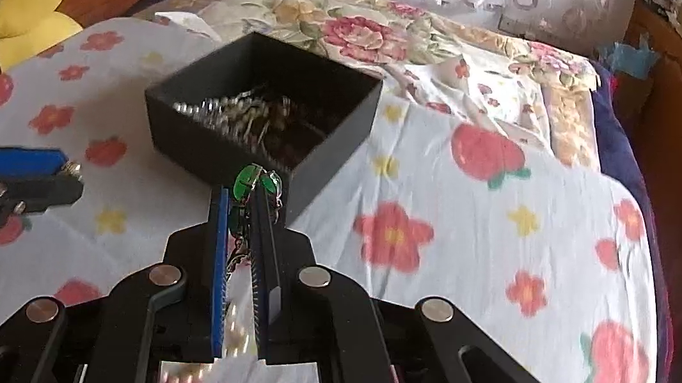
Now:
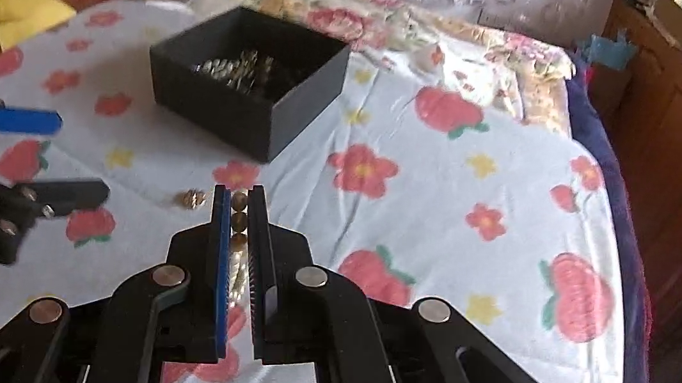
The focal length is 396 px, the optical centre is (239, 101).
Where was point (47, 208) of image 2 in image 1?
moved
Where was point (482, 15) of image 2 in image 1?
[503, 20]
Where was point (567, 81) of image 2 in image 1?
[593, 93]
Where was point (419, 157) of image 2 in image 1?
[456, 215]
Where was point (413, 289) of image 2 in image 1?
out of view
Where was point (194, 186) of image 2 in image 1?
hidden
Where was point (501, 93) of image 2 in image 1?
[527, 108]
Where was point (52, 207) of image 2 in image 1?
moved
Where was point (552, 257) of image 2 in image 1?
[593, 328]
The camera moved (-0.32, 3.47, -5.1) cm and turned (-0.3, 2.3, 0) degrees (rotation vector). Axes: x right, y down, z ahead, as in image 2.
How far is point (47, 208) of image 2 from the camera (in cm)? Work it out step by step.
In image 1: it moved, so can't triangulate
Estimated depth: about 16.8 cm
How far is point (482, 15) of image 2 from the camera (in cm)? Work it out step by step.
In image 1: (503, 20)
Lens distortion: too large to triangulate
Estimated depth: about 177.2 cm
